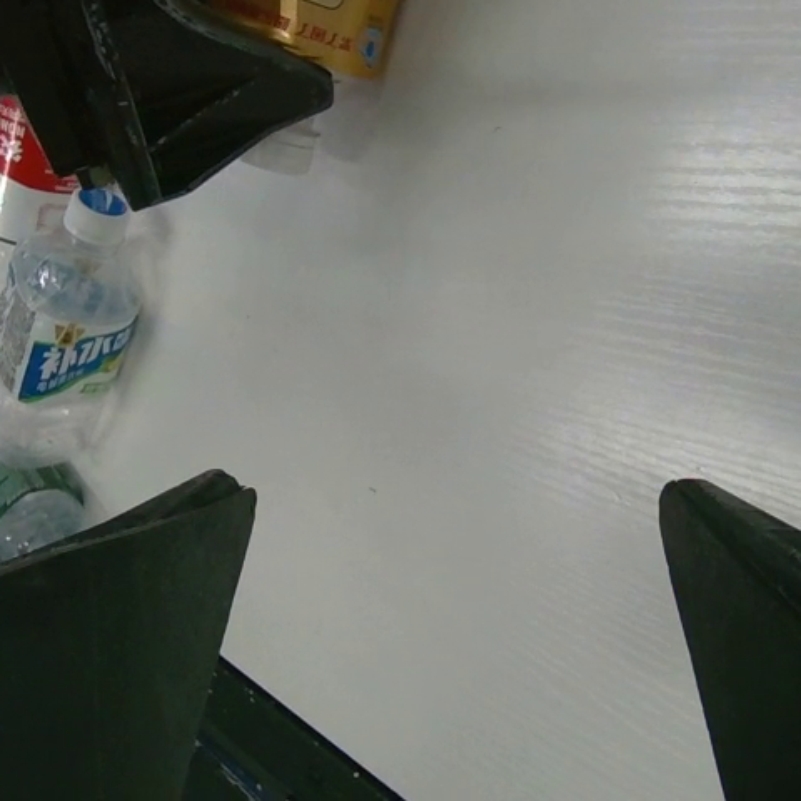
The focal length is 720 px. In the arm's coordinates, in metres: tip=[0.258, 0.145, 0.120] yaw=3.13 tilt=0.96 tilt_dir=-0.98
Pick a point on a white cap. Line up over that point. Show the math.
White cap: pixel (94, 217)
Going straight down, the gripper lands at: (671, 419)
Error right in the image ≈ -0.307 m
Error up in the image ≈ 0.081 m
Image right, in the arm's axes = (cos(yaw), sin(yaw)) = (cos(3.13), sin(3.13)) = (-1.000, 0.012)
Image up, in the arm's axes = (-sin(yaw), cos(yaw)) = (-0.012, -1.000)
Move = error right × image right + error up × image up = -0.307 × (-1.000, 0.012) + 0.081 × (-0.012, -1.000) = (0.306, -0.085) m
Goal = tip + move = (0.258, 0.145) + (0.306, -0.085) = (0.564, 0.060) m
Distance to move = √(0.306² + (-0.085)²) = 0.318 m
Lined up to begin with (within 0.02 m)? 0.318 ≥ 0.02, so no
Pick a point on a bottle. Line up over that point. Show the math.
Bottle: pixel (70, 301)
Going straight down, the gripper lands at: (671, 419)
Error right in the image ≈ -0.327 m
Error up in the image ≈ 0.037 m
Image right, in the arm's axes = (cos(yaw), sin(yaw)) = (cos(3.13), sin(3.13)) = (-1.000, 0.012)
Image up, in the arm's axes = (-sin(yaw), cos(yaw)) = (-0.012, -1.000)
Move = error right × image right + error up × image up = -0.327 × (-1.000, 0.012) + 0.037 × (-0.012, -1.000) = (0.327, -0.041) m
Goal = tip + move = (0.258, 0.145) + (0.327, -0.041) = (0.585, 0.104) m
Distance to move = √(0.327² + (-0.041)²) = 0.330 m
Lined up to begin with (within 0.02 m)? 0.330 ≥ 0.02, so no
